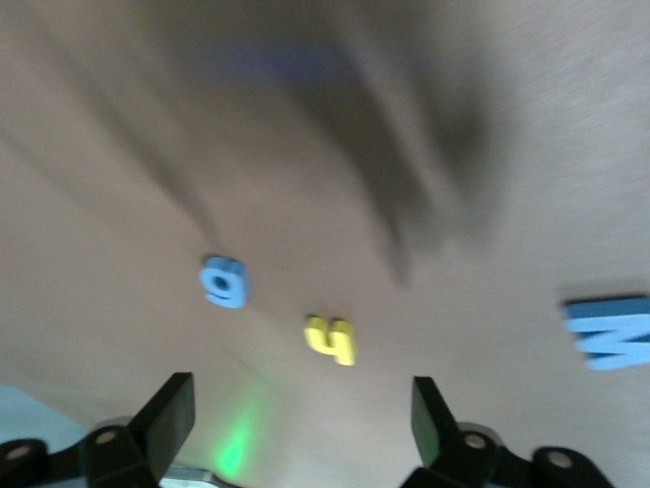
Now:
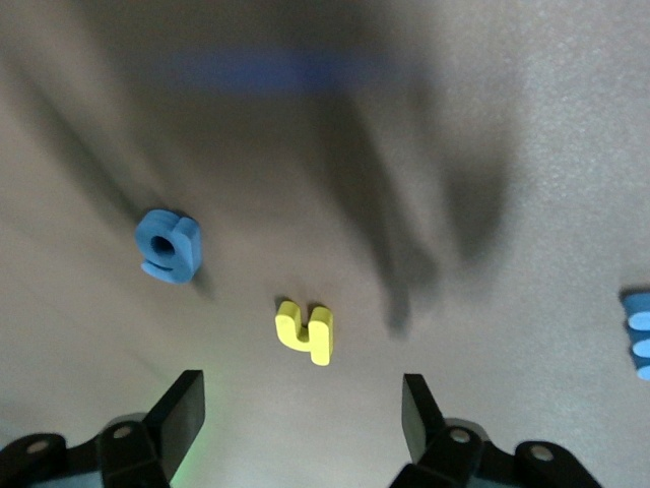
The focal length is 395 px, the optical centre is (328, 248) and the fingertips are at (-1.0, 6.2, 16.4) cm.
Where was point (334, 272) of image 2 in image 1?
[349, 294]
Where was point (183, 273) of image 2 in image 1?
[238, 301]
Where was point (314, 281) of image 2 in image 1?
[334, 301]
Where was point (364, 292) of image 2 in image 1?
[374, 306]
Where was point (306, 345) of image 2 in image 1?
[333, 350]
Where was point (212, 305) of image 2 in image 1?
[261, 323]
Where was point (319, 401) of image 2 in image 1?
[351, 394]
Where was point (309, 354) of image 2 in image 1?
[337, 357]
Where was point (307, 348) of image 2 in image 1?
[334, 352]
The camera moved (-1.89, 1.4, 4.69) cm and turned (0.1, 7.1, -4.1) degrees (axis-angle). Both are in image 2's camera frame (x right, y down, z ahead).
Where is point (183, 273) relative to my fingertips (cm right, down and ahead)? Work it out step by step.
Same point in image 1: (238, 301)
Lens distortion: small
With the camera's turn undone = (238, 301) rotated by (-0.1, -7.1, 4.1) degrees = (181, 295)
Parallax in y = 295 - 273 = 22 px
Pixels from centre = 295 - 248 = 47 px
Depth = (focal length * move down - pixels from centre * move ahead) / parallax = (395 * 1.4 - 47 * 4.69) / 22 = (553 - 220.43) / 22 = 332.57 / 22 = 15.1 cm
Right of the camera = (x - centre x) * depth / focal length = (183 - 328) * 15.1 / 395 = -5.5 cm
Down from the camera = (y - centre y) * depth / focal length = (273 - 248) * 15.1 / 395 = 1.0 cm
Offset = (right, down, depth) - fingertips = (-5.5, 1.0, 15.1) - (-1.0, 6.2, 16.4) = (-4.5, -5.2, -1.3) cm
Between the fingers? no
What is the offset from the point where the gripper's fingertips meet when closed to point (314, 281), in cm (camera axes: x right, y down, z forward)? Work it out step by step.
Same point in image 1: (334, 301)
Lens distortion: small
With the camera's turn undone = (334, 301) rotated by (-0.1, -7.1, 4.1) degrees = (281, 301)
Parallax in x = 281 - 314 = -33 px
Pixels from centre = 281 - 328 = -47 px
Depth = (focal length * move right - pixels from centre * move ahead) / parallax = (395 * (-1.89) - (-47) * 4.69) / (-33) = (-746.55 - (-220.43)) / (-33) = -526.12 / (-33) = 15.9 cm
Right of the camera = (x - centre x) * depth / focal length = (314 - 328) * 15.9 / 395 = -0.6 cm
Down from the camera = (y - centre y) * depth / focal length = (281 - 248) * 15.9 / 395 = 1.3 cm
Offset = (right, down, depth) - fingertips = (-0.6, 1.3, 15.9) - (-1.0, 6.2, 16.4) = (0.4, -4.9, -0.5) cm
Between the fingers? no
